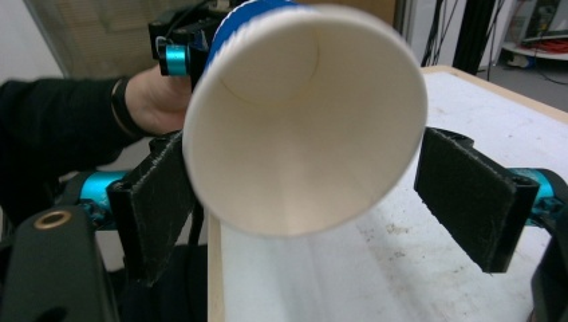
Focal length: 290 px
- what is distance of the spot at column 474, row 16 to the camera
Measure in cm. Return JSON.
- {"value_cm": 124.9}
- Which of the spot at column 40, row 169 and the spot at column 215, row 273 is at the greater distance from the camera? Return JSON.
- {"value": "spot at column 40, row 169"}
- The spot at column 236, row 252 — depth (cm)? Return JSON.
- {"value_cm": 28.9}
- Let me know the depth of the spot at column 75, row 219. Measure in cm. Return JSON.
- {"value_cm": 6.3}
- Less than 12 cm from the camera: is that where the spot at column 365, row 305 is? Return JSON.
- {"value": false}
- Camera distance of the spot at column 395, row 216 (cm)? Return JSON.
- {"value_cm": 30.7}
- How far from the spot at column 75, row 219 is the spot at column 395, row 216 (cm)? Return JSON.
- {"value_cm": 29.7}
